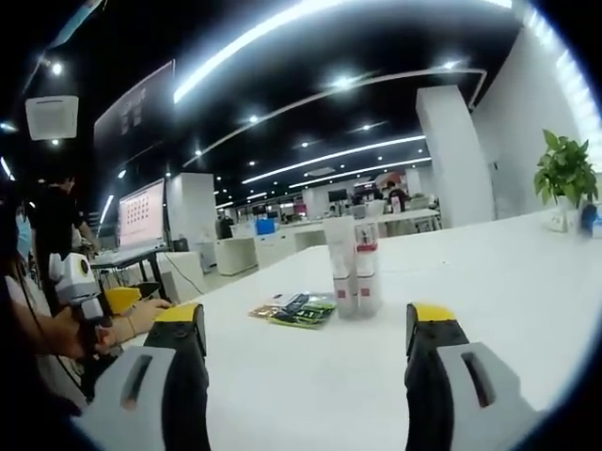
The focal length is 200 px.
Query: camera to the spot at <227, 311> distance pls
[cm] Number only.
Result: 44
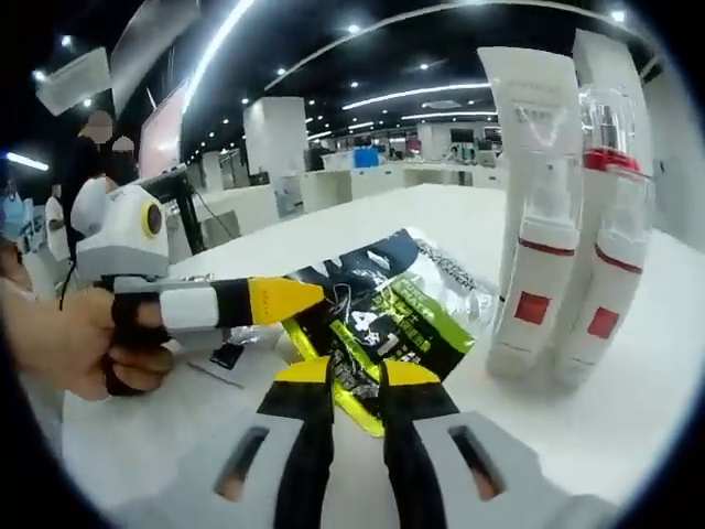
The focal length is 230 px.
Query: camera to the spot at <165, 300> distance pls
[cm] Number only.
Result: 9
